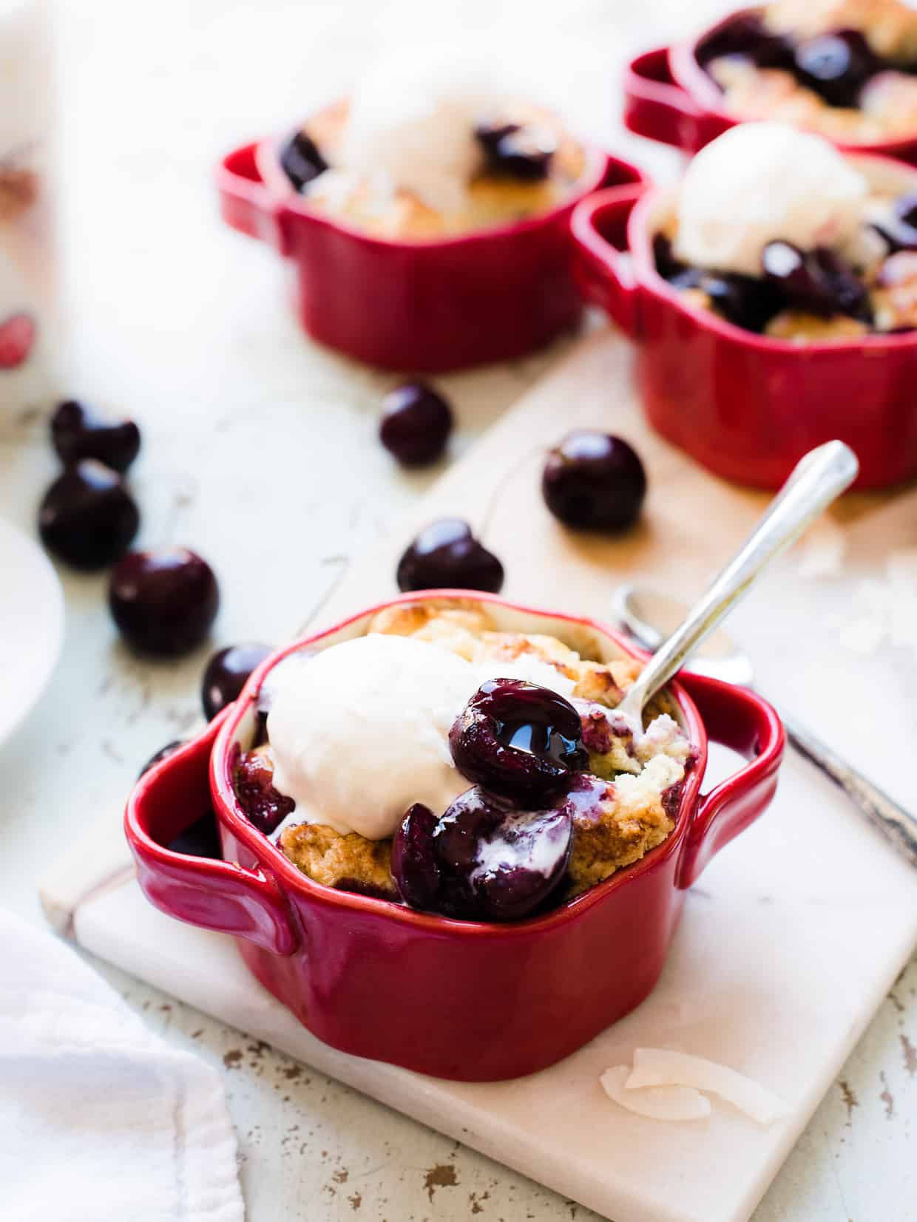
whats closer to the camera the silver spoon at x=748, y=566 or the point at x=526, y=761
the point at x=526, y=761

whats closer to the camera the dark red cherry at x=499, y=857 or the point at x=228, y=1041
the dark red cherry at x=499, y=857

whats closer to the camera the point at x=232, y=523 or the point at x=532, y=985
the point at x=532, y=985

